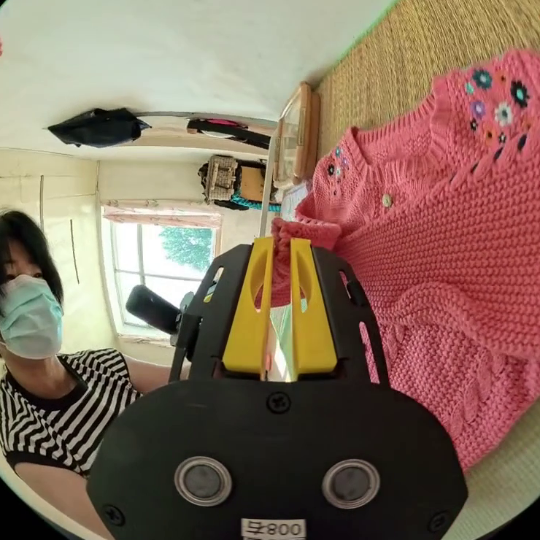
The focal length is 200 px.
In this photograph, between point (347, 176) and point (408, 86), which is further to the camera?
point (347, 176)

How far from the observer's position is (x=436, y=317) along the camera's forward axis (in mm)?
156

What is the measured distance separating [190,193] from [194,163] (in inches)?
17.11

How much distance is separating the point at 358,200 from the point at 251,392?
319mm

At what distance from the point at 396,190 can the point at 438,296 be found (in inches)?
5.76

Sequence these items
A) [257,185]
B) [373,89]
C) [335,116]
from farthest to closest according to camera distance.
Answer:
[257,185]
[335,116]
[373,89]

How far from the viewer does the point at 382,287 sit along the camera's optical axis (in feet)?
0.788

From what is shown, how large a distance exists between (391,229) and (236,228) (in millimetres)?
2871

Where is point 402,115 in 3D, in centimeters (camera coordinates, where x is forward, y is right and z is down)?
(20.5, 19.3, -21.9)

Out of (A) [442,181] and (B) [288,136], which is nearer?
(A) [442,181]

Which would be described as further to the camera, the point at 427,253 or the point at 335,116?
the point at 335,116

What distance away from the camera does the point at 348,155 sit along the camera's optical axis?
1.082 feet

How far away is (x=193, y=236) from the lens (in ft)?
10.307

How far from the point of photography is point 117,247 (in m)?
3.228

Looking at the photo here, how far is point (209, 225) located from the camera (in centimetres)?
289.4

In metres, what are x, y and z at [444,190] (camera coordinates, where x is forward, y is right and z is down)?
(0.144, 0.168, -0.072)

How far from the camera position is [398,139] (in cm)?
21.2

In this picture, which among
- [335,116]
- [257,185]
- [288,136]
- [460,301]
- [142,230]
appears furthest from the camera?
[142,230]

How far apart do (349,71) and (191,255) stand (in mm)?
3339

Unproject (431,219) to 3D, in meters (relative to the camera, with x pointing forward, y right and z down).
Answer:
(0.163, 0.162, -0.047)

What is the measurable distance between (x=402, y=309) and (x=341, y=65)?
22.45 inches

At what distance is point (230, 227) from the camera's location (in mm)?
2953

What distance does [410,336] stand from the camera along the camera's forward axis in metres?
0.207
